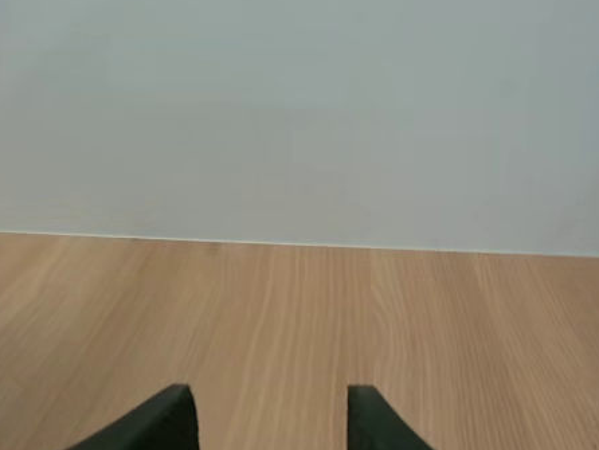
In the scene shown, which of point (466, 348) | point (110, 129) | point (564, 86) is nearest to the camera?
point (466, 348)

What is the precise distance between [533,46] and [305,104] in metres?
0.16

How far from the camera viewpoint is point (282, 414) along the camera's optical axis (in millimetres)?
282

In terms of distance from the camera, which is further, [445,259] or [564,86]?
[445,259]

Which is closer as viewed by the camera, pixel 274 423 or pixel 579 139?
pixel 274 423

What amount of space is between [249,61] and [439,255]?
0.699 feet

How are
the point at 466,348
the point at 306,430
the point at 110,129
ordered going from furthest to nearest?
the point at 110,129 > the point at 466,348 > the point at 306,430

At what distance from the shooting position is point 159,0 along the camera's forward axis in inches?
14.12

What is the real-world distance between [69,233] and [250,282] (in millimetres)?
178

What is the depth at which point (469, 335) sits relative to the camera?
1.112 ft

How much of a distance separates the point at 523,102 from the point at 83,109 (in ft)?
1.05

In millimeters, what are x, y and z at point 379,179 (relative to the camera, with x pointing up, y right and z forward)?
(35, 63, 408)

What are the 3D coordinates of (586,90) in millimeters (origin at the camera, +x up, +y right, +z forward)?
(94, 200, 358)

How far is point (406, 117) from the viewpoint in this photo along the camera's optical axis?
0.38m

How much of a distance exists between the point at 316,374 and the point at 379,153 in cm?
17.6

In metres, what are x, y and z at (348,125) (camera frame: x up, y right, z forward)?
(0.073, 0.036, 0.388)

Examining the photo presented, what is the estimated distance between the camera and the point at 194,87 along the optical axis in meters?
0.39

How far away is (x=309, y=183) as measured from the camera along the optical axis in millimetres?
416

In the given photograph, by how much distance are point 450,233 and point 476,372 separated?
14.6 cm

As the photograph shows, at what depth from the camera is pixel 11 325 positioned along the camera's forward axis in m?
0.35

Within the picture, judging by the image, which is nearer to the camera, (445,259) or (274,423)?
(274,423)

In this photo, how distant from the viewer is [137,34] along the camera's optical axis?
0.37 m

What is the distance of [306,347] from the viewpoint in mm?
332
